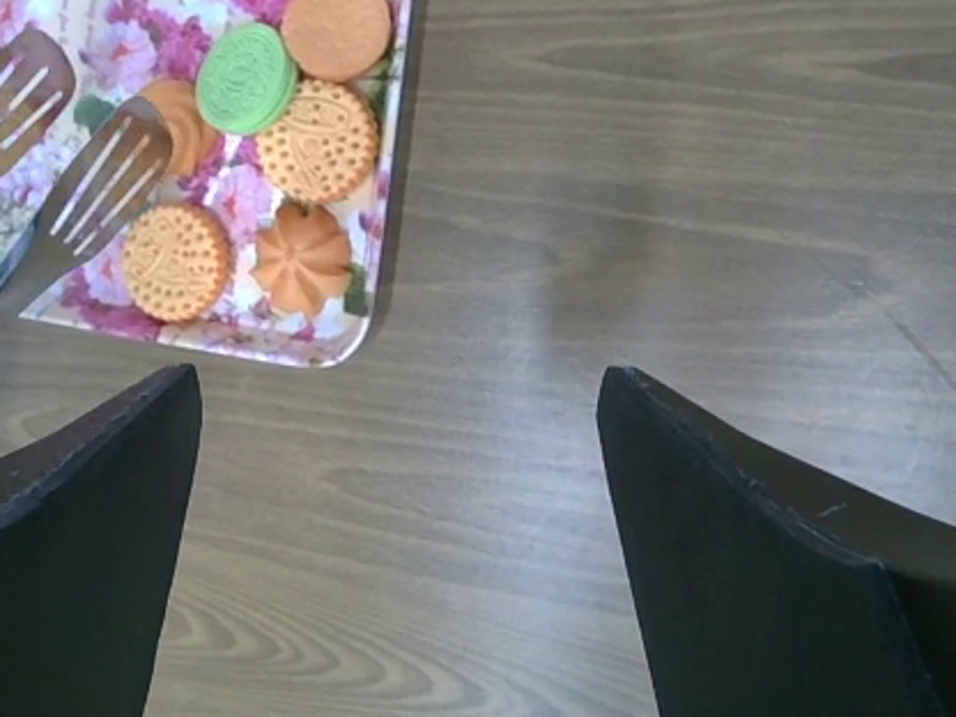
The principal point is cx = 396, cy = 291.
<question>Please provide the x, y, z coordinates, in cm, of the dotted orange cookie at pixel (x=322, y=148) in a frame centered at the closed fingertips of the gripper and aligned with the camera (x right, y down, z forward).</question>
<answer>(-2.7, -7.1, 19.1)</answer>
